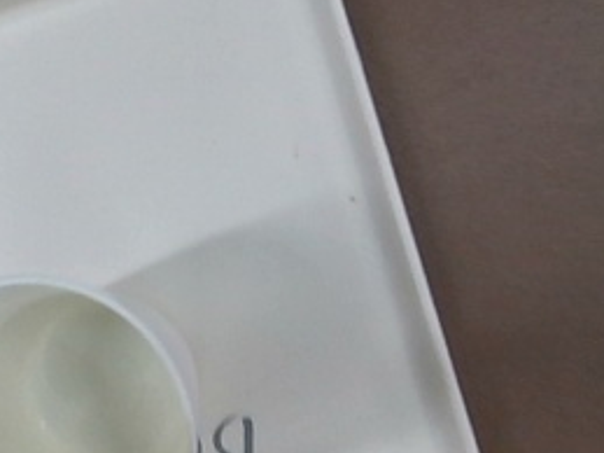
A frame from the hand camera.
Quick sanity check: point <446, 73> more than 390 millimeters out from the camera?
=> No.
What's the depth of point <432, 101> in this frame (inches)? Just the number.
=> 11.0
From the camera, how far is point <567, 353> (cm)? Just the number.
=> 27.9
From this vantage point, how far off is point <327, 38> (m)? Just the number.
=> 0.274
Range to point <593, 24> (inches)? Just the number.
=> 11.0
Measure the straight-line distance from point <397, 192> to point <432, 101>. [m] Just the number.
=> 0.031
